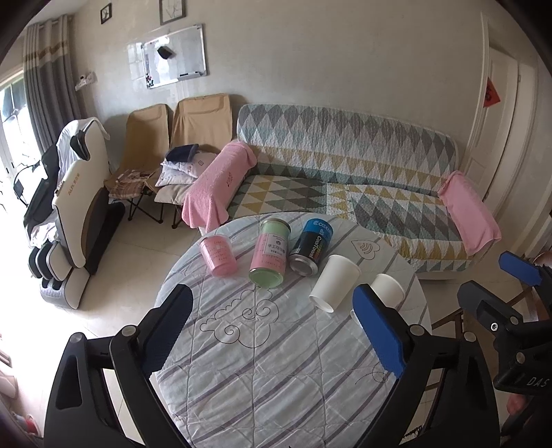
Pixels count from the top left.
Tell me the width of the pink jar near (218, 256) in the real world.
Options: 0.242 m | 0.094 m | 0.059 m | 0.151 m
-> 0.059 m
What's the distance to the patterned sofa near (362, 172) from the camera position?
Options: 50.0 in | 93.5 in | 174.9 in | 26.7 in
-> 50.0 in
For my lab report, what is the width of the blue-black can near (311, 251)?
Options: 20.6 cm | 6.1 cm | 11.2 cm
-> 6.1 cm
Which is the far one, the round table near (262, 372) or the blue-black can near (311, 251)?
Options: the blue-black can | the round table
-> the blue-black can
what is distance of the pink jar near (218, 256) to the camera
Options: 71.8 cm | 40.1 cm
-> 40.1 cm
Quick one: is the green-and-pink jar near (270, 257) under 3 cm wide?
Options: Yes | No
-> No
